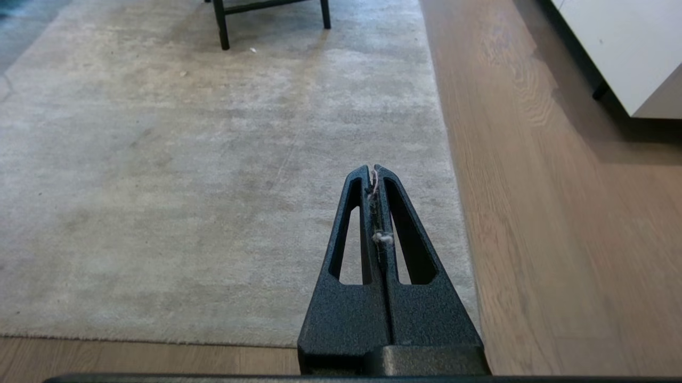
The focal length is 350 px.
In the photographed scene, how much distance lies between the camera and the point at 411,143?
990 mm

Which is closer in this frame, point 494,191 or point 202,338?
point 202,338

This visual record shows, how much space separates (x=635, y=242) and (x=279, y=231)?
85.7cm

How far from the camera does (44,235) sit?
0.794m

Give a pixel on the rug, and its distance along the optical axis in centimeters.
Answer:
[160, 185], 87.8 centimeters

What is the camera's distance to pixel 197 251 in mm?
780

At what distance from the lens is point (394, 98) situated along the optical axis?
1103 mm

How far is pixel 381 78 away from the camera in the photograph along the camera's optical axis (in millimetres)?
1164

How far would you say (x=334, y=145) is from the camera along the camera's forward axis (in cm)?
97.5

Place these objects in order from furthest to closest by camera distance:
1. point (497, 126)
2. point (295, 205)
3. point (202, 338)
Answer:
point (497, 126) > point (295, 205) > point (202, 338)

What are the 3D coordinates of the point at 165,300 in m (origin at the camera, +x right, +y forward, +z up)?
(-0.365, 0.716, -0.214)

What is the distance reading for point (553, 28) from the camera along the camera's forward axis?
55.70 inches

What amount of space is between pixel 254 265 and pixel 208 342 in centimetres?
17.7

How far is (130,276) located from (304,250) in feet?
1.242

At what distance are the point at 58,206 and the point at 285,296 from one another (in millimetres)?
615

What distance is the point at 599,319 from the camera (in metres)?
0.717

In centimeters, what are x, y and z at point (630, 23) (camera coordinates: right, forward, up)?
(77.5, 92.0, 47.1)

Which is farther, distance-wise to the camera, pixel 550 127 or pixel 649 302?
pixel 550 127
